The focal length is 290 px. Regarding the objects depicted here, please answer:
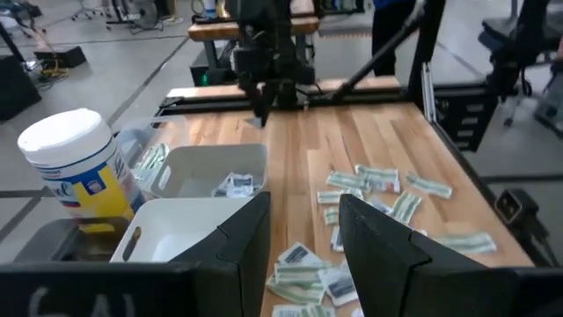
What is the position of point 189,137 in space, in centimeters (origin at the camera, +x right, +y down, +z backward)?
(-24.2, -6.0, -73.5)

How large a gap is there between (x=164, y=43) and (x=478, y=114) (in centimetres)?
454.0

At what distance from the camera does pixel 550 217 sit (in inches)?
58.56

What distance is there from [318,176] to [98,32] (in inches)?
229.72

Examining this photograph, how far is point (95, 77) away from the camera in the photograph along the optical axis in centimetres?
338.6

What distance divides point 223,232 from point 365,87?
0.855 meters

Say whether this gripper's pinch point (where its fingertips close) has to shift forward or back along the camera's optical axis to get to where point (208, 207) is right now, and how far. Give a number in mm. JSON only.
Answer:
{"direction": "forward", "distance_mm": 342}

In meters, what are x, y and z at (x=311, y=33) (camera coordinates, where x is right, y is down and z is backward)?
(0.162, -0.721, -1.602)

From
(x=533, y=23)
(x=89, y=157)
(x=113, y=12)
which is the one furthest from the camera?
(x=113, y=12)

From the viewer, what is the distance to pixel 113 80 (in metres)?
3.304

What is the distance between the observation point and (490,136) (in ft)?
6.787

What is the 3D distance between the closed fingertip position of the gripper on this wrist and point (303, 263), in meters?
0.349

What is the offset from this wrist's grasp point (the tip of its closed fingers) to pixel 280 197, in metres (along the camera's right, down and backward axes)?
(-0.016, 0.052, -0.440)

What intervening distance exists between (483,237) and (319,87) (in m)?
0.575

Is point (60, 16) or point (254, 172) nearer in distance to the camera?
point (254, 172)

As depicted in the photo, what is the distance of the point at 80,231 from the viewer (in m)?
0.446

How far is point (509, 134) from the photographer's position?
2.071 meters

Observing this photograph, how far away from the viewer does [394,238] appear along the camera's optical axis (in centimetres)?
7.1

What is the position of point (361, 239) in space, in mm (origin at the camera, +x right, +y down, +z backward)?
(23, 23, -83)

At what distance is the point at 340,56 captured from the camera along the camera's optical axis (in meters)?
3.274

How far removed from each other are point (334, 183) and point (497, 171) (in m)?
1.746

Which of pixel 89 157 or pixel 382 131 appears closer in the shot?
pixel 89 157

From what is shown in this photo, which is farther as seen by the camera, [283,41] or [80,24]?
[80,24]

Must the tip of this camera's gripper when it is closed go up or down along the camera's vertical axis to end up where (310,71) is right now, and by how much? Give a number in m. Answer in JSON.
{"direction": "up", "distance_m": 0.163}

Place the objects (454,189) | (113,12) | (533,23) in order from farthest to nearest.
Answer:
1. (113,12)
2. (533,23)
3. (454,189)

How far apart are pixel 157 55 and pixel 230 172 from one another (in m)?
3.963

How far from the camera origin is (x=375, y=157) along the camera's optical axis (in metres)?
0.624
